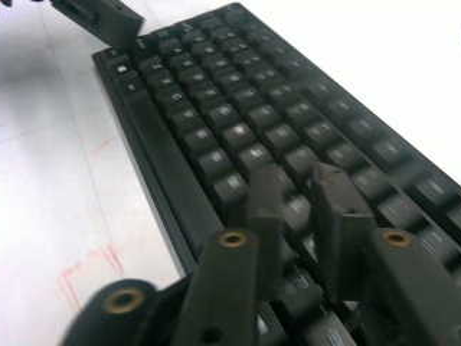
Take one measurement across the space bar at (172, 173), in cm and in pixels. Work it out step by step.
Real size ≈ 1.6 cm
Edges: (159, 181), (187, 166)
Apparent size = √((187 - 159)² + (181 - 166)²) = 32 px
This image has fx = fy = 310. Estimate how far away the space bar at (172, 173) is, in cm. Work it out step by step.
Distance = focal length × real size / apparent size = 310 × 1.6 / 32 = 15.5 cm
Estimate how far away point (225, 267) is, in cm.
6.3
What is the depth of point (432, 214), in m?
0.139
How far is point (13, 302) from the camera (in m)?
0.140
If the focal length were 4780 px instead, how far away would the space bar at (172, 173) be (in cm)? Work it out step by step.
Distance = focal length × real size / apparent size = 4780 × 1.6 / 32 = 239.0 cm
